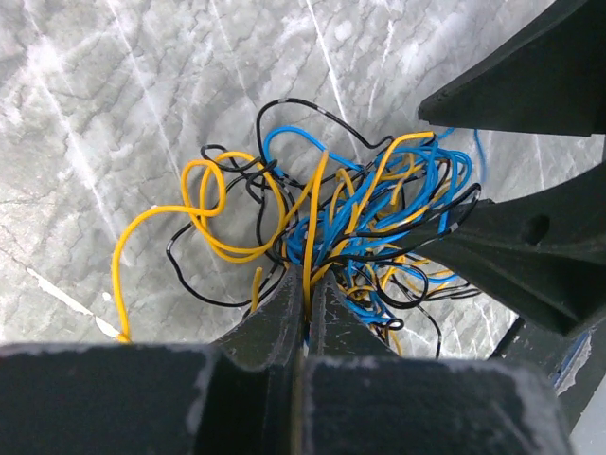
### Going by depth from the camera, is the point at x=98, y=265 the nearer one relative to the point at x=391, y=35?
yes

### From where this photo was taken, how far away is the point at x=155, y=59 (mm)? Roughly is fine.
149 mm

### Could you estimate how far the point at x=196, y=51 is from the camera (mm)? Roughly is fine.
154 mm

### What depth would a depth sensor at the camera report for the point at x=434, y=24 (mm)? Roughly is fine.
198 mm

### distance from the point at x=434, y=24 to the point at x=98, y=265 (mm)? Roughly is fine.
185 mm

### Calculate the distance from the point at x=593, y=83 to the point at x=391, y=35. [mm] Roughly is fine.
88 mm

